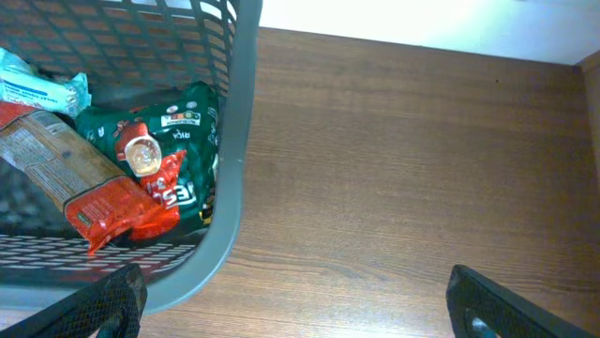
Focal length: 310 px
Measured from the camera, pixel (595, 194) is 21 inches away.
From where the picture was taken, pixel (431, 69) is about 22 inches away.
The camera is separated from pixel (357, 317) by 18 inches.
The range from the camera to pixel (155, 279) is 8 inches.
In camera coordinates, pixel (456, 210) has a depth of 20 inches.
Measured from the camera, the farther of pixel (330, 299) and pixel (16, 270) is pixel (330, 299).
